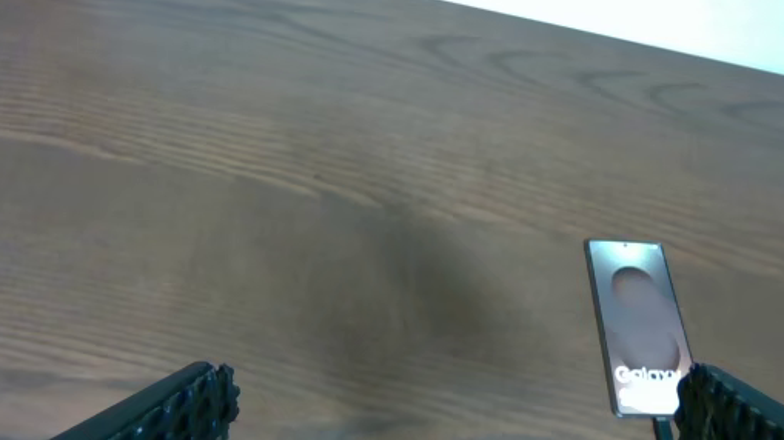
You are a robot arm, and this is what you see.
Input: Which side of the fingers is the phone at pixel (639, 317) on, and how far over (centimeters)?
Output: 16 centimeters to the right
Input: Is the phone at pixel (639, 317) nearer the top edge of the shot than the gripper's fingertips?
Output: yes
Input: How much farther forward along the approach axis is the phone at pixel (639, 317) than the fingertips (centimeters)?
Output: 29 centimeters
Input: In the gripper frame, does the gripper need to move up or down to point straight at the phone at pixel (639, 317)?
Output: down
